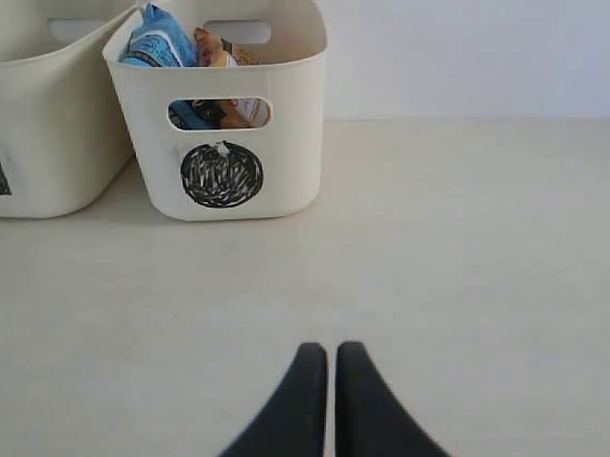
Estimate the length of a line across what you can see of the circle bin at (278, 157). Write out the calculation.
Real size ≈ 15.8 cm
Edge pixels: (123, 110), (323, 110)
Size in the image = 323 - 123 = 200 px
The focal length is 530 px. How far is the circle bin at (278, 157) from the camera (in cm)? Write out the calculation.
Distance = focal length · real size / size in the image = 530 · 15.8 / 200 = 41.9 cm
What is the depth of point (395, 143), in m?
0.618
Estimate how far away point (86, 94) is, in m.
0.459
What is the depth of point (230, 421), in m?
0.312
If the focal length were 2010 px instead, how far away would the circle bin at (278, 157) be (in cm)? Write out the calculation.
Distance = focal length · real size / size in the image = 2010 · 15.8 / 200 = 158.8 cm
